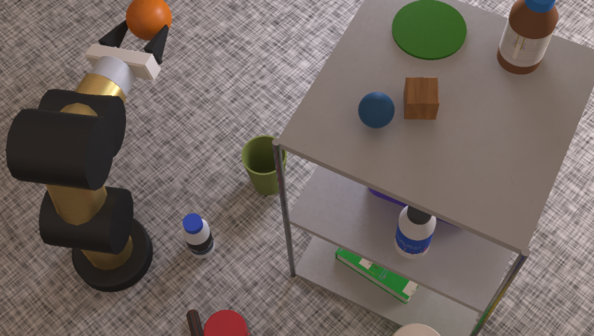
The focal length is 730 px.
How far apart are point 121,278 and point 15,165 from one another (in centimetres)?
30.1

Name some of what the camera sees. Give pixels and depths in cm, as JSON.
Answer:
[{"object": "coaster", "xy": [429, 29], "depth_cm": 86.6}, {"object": "cube", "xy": [421, 98], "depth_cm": 78.4}, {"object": "bottle", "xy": [197, 236], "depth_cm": 113.1}]

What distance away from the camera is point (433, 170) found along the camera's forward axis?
0.781 metres

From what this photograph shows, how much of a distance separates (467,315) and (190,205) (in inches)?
19.18

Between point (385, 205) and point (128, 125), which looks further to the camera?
point (128, 125)

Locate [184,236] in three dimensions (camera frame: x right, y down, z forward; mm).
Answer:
(-175, 106, 1140)

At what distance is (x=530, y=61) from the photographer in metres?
0.813

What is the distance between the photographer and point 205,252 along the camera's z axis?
118.1 centimetres

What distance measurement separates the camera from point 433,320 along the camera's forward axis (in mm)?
1123

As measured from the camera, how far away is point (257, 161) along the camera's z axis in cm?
123.9

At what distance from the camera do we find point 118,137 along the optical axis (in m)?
1.143

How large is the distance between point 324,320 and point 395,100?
1.478 feet

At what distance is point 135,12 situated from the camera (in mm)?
1189

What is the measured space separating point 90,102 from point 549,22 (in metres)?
0.659

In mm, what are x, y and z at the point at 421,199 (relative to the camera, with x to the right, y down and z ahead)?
(130, 33, 765)

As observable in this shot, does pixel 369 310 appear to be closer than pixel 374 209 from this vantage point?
No

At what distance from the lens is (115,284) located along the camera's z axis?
114.9 centimetres
